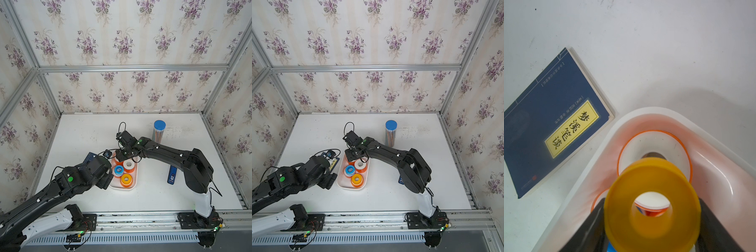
depth of the yellow roll near (652, 174)
(in cm) Tell me briefly.
Answer:
Approximately 8.0 cm.
depth of the surface at (744, 168)
(in cm) Tell me briefly.
Answer:
Approximately 9.9 cm.
depth of the surface at (705, 229)
(in cm) Tell me briefly.
Answer:
Approximately 6.8 cm.
